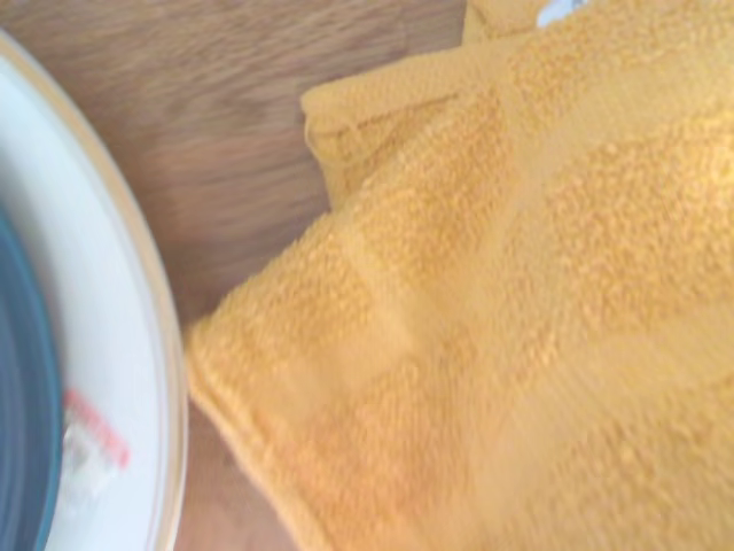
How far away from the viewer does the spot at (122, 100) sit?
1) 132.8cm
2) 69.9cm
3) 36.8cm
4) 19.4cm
4) 19.4cm
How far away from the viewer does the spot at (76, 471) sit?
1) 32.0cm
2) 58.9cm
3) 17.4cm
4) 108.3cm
3) 17.4cm
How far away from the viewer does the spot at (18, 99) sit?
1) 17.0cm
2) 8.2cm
1) 17.0cm
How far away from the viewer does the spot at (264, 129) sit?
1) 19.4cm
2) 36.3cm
1) 19.4cm
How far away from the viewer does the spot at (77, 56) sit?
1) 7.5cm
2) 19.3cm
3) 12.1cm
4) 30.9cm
2) 19.3cm
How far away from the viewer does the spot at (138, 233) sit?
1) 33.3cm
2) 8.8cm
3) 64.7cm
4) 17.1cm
4) 17.1cm
